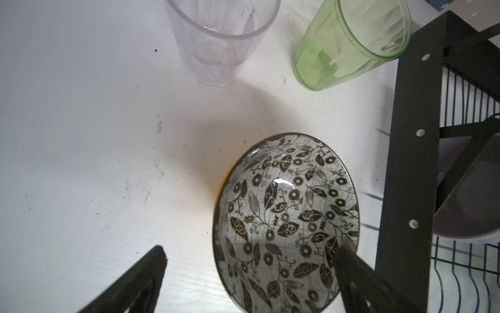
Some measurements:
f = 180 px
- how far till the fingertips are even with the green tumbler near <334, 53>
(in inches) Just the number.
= 4.7
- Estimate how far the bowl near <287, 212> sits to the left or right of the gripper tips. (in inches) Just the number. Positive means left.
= -1.5
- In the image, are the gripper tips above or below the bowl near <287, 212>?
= below
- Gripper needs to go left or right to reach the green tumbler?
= right
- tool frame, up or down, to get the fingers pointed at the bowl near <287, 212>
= down
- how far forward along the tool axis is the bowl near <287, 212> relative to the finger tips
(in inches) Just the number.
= 2.6
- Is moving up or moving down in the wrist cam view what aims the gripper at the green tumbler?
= up
